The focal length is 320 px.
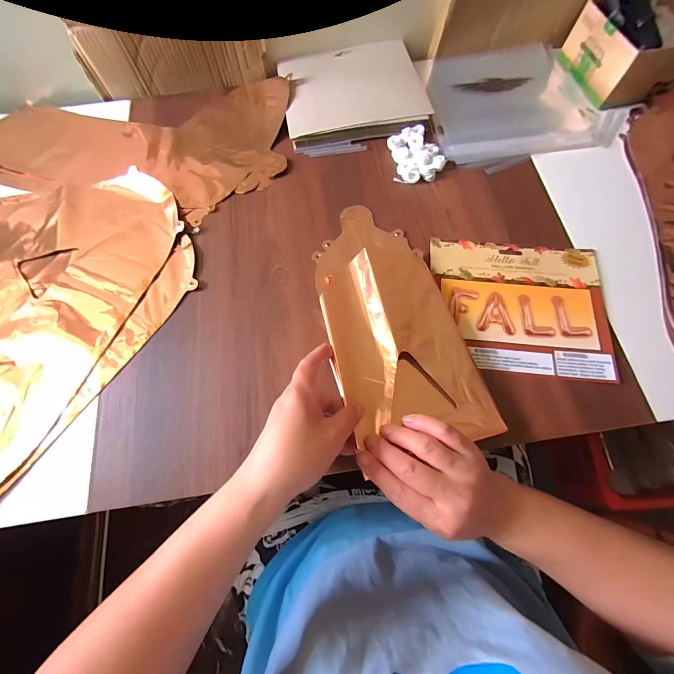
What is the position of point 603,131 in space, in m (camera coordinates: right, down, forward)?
(0.369, -0.285, 0.441)

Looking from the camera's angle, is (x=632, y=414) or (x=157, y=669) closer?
(x=157, y=669)

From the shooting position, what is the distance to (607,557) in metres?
0.262

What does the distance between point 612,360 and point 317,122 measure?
1.548ft

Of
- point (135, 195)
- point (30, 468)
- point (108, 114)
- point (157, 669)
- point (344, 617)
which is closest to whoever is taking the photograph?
point (157, 669)

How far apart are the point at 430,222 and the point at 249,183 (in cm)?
24.8

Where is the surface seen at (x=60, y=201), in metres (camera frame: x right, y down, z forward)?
(-0.371, -0.181, 0.427)

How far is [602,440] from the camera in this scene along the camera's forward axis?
55.9 cm

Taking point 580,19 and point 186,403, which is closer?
point 186,403

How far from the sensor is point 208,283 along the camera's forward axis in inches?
15.03

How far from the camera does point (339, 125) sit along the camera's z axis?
0.454m

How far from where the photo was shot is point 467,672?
19.7 cm

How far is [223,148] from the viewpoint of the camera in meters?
0.452

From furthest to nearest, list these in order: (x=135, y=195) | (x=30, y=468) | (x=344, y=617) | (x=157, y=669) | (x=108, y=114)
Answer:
(x=108, y=114), (x=135, y=195), (x=30, y=468), (x=344, y=617), (x=157, y=669)

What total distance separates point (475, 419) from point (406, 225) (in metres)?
0.246

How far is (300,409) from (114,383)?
0.226 m

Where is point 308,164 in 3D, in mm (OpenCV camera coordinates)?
(-40, -239, 442)

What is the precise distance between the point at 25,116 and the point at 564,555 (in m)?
0.882

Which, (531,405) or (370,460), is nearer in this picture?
(370,460)

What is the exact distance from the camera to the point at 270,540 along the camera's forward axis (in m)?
0.455

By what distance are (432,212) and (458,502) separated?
332mm

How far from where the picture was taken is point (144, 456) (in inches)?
12.33

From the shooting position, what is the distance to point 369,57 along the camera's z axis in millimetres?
479
